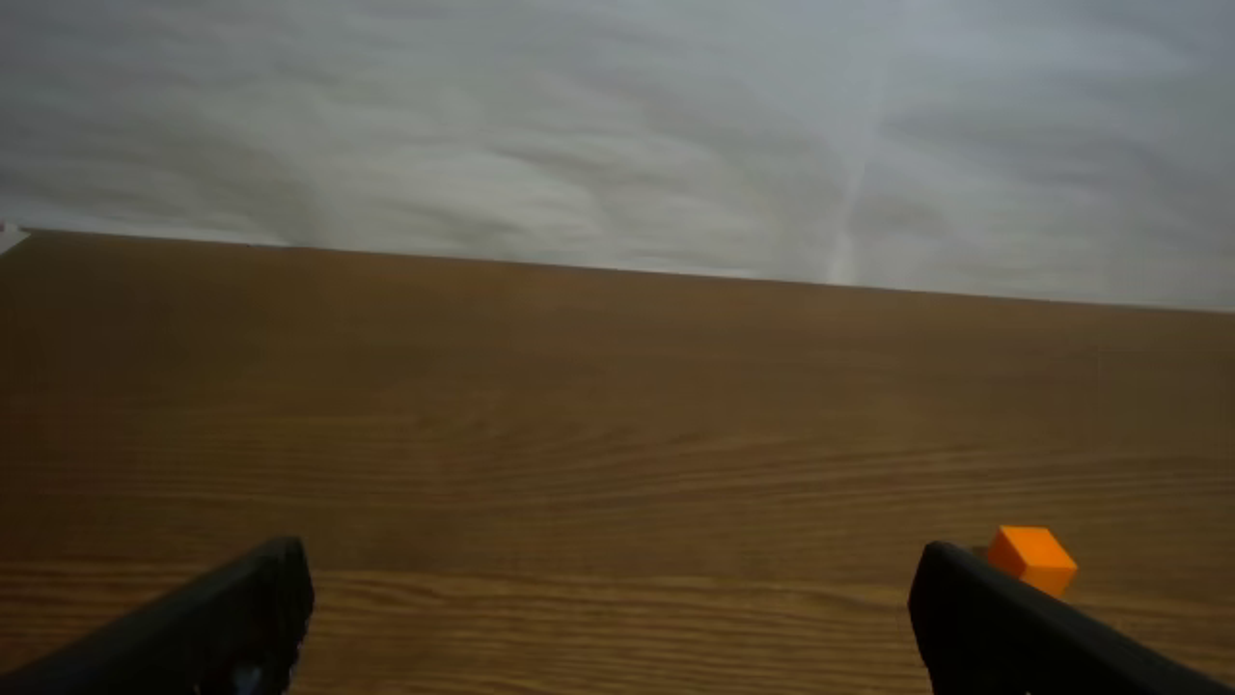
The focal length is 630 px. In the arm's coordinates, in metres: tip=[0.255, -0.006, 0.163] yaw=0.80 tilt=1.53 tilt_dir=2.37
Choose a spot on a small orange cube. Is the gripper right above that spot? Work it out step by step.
Small orange cube: at (1027, 553)
Where the gripper would land: below the image
Offset right in the image ≈ 0.215 m
Offset up in the image ≈ 0.169 m
Image right, in the arm's axes = (cos(yaw), sin(yaw)) = (cos(0.80), sin(0.80)) = (0.697, 0.717)
Image up, in the arm's axes = (-sin(yaw), cos(yaw)) = (-0.717, 0.697)
Move = offset right * image right + offset up * image up = 0.215 * (0.697, 0.717) + 0.169 * (-0.717, 0.697) = (0.029, 0.272) m
New position = tip + move = (0.255, -0.006) + (0.029, 0.272) = (0.284, 0.266) m
Length of the move = sqrt(0.029^2 + 0.272^2) = 0.274 m
Lined up (within 0.02 m)? 0.274 >= 0.02, so no
